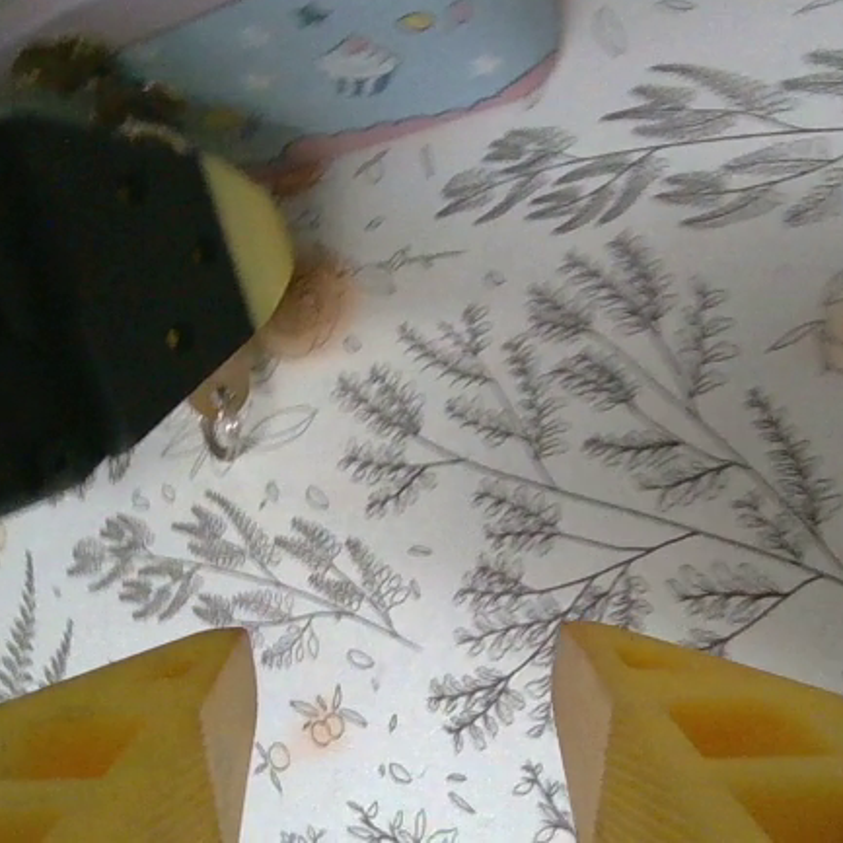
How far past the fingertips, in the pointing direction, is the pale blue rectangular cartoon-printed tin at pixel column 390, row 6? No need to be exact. 0.09 m.
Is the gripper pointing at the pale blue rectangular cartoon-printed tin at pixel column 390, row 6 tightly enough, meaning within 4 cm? Nope.
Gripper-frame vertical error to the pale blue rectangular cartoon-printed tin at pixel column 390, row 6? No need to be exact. Up 0.07 m.
